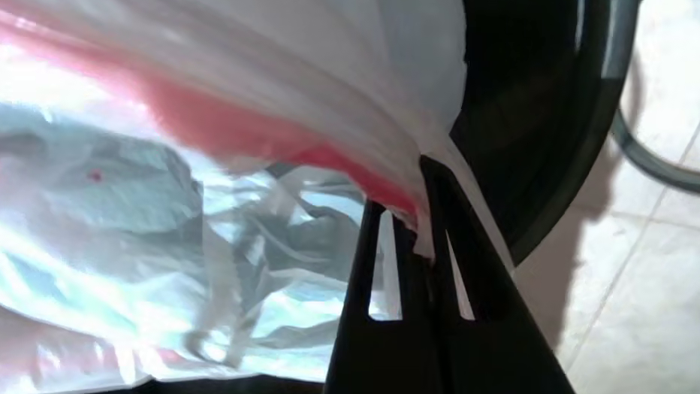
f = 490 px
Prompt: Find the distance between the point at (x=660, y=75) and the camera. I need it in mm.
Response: About 375 mm.

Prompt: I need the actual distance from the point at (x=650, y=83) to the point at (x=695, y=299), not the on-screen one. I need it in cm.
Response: They're about 25.9 cm apart.

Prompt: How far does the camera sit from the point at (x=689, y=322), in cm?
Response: 50.8 cm, roughly.

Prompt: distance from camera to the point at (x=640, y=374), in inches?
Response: It's 22.1 in away.

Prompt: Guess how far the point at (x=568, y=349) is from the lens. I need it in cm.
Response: I'd estimate 55.7 cm.

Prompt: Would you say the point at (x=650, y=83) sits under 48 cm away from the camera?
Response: yes

